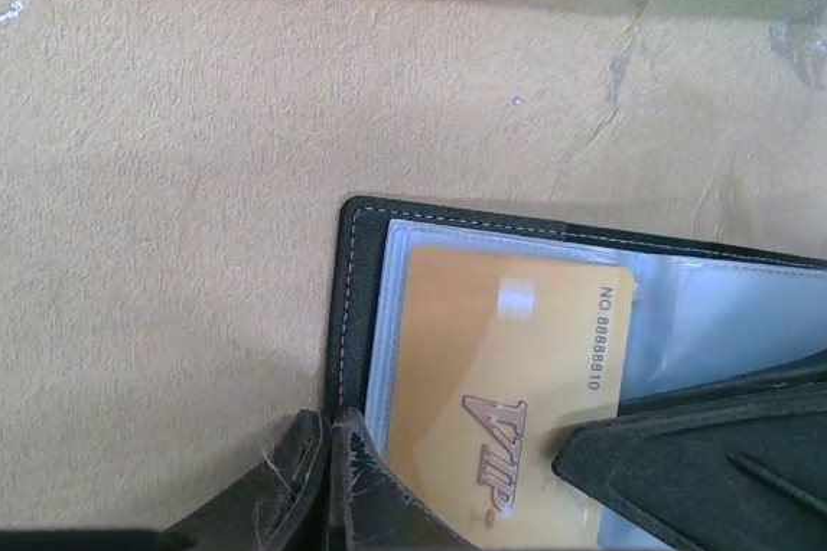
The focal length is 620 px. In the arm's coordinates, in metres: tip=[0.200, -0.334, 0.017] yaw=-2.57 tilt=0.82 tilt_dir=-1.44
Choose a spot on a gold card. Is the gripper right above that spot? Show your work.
Gold card: pixel (514, 319)
Spot straight below the gripper: (322, 417)
Error right in the picture ≈ 0.042 m
Error up in the picture ≈ 0.025 m
Picture right, in the arm's axes = (cos(yaw), sin(yaw)) = (cos(-2.57), sin(-2.57)) = (-0.841, -0.541)
Picture up, in the arm's axes = (-sin(yaw), cos(yaw)) = (0.541, -0.841)
Move = error right · picture right + error up · picture up = 0.042 · (-0.841, -0.541) + 0.025 · (0.541, -0.841) = (-0.022, -0.044) m
New position = tip + move = (0.200, -0.334) + (-0.022, -0.044) = (0.178, -0.378) m
Distance to move = √((-0.022)² + (-0.044)²) = 0.049 m
Lined up (within 0.02 m)? 0.049 ≥ 0.02, so no
